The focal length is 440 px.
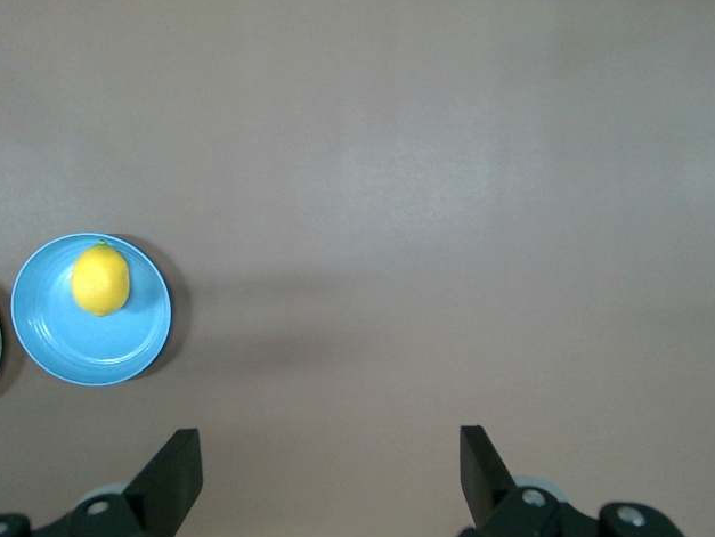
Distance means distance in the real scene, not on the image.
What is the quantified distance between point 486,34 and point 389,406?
20.16 inches

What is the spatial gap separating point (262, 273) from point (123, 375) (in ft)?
0.73

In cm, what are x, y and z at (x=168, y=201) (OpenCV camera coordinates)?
(-24.7, -8.8, 57.6)

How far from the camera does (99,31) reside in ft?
1.82

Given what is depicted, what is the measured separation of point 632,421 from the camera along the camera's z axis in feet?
2.04

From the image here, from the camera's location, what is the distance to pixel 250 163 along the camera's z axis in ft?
1.89

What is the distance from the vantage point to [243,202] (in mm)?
579

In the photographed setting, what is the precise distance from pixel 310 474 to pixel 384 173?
0.43 metres

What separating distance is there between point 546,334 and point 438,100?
1.148 feet

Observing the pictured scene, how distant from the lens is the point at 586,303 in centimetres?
60.6

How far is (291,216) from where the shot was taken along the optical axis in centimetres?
58.3

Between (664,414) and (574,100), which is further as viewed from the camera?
(664,414)

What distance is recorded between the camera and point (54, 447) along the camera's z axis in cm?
59.8

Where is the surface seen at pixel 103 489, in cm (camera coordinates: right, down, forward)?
(-35.2, 30.6, 60.5)

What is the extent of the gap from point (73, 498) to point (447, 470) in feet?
1.71

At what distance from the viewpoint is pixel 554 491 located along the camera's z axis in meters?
0.63

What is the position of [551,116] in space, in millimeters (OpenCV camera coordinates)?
(258, -202, 583)

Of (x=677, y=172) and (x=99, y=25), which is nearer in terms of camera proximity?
(x=99, y=25)

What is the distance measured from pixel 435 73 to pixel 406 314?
0.32 meters

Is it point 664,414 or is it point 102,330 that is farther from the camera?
point 664,414

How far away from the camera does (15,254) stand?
57.5 cm
